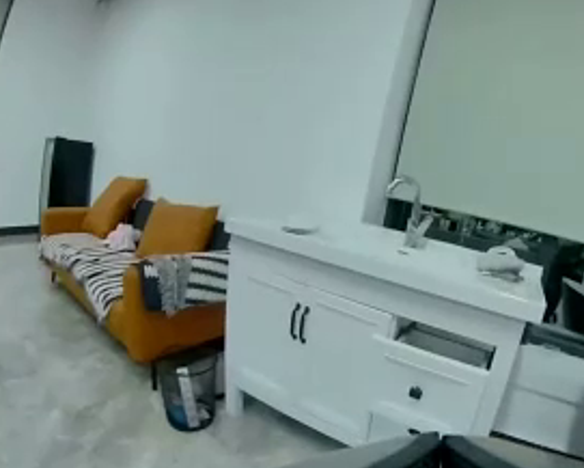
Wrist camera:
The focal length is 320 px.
Where in the image do you see any drawer, and how far from the camera (in metres)? (429, 363), 0.64 m
